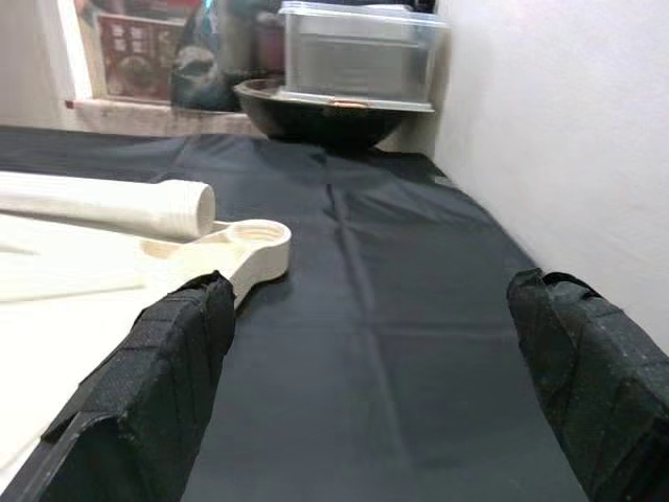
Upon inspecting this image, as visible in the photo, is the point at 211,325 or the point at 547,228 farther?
the point at 547,228

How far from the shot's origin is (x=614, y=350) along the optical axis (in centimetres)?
6.8

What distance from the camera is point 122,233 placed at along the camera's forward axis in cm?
34.7

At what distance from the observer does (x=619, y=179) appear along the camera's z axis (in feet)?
1.069

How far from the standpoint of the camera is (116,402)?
60 mm

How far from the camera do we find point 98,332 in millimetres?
251

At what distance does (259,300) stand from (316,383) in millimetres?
92

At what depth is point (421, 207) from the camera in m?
0.520

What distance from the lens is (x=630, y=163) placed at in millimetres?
316

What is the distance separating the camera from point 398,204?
0.525 m

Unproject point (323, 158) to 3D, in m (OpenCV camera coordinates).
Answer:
(-0.021, -0.143, 0.689)

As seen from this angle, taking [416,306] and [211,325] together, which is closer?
[211,325]

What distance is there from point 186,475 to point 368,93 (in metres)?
0.698

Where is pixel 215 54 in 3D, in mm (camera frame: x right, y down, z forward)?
(-275, -436, 958)

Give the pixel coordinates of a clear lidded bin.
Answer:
(360,52)

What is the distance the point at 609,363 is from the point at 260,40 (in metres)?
1.078

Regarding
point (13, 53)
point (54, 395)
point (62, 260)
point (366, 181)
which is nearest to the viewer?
point (54, 395)

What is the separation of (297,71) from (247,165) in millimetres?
193
